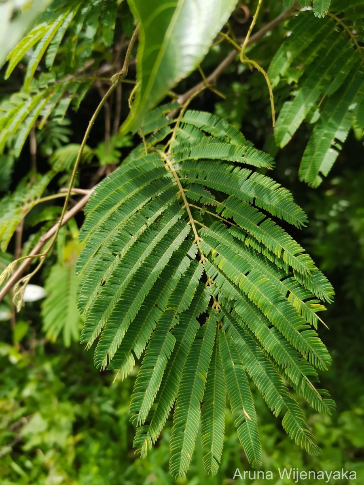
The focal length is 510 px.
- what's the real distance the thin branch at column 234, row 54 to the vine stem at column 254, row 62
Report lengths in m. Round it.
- Just about 0.15 meters.
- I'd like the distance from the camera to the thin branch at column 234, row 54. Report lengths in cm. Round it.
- Close to 43 centimeters.
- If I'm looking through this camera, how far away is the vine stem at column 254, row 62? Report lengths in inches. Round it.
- About 11 inches from the camera.
